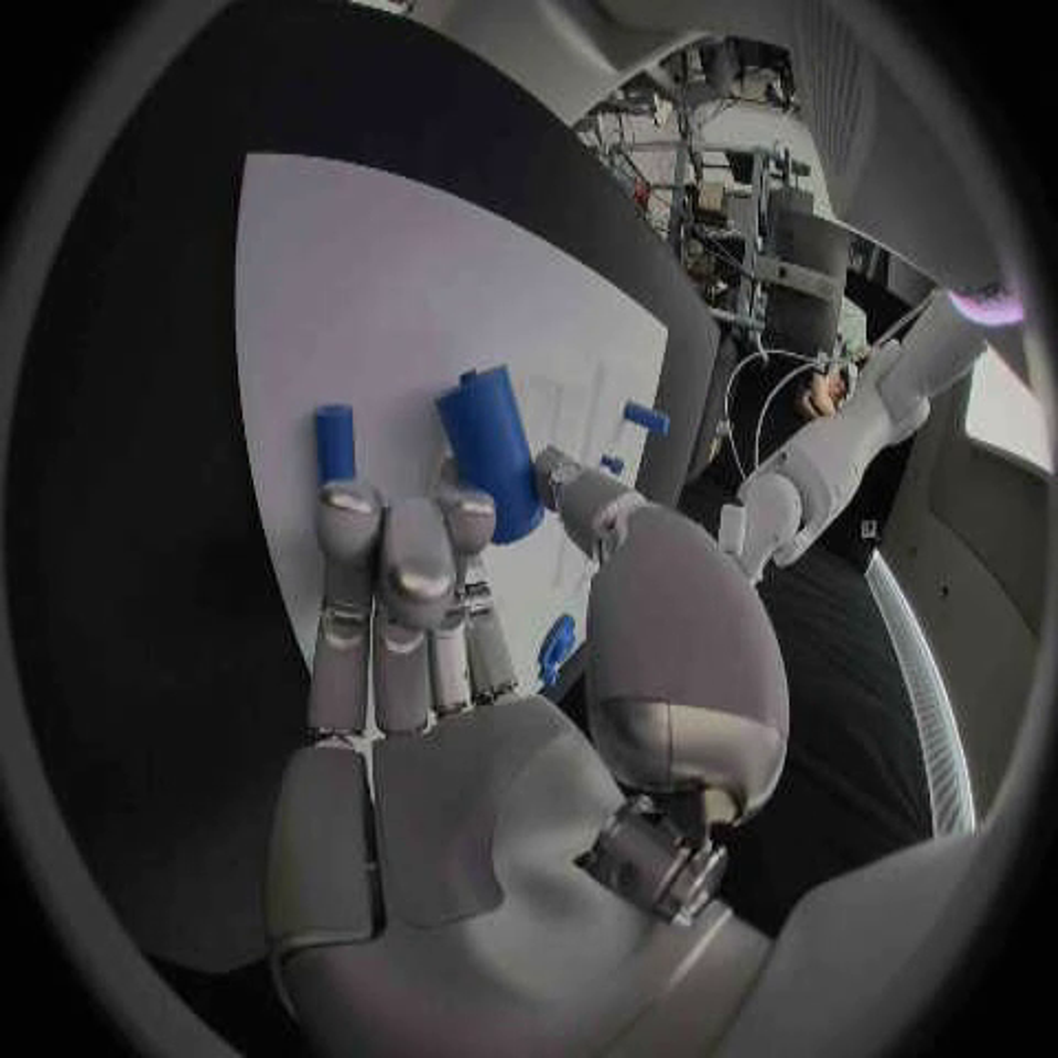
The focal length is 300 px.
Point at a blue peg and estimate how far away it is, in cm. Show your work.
Pixel: (492, 452)
Edge pixels: (456, 466), (527, 447)
Apparent span = √((527 - 456)² + (466 - 447)²) = 73 px
Physical span ≈ 3.2 cm
Depth = focal length · physical span / apparent span = 300 · 3.2 / 73 = 13.2 cm
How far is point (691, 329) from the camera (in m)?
0.377
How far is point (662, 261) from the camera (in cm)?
24.5
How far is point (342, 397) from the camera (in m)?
0.100
